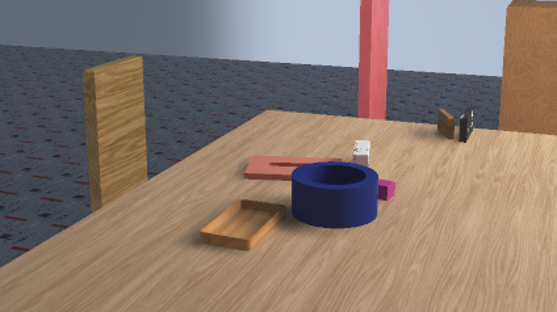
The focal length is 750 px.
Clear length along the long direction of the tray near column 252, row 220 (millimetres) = 108
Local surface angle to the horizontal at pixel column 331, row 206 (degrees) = 90
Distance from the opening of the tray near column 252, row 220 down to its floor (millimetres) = 11
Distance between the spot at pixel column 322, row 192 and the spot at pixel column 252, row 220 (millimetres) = 91
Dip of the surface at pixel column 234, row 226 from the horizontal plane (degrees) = 0
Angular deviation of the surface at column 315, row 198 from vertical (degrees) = 0
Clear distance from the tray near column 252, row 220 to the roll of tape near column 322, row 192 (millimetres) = 9
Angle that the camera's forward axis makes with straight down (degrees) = 73
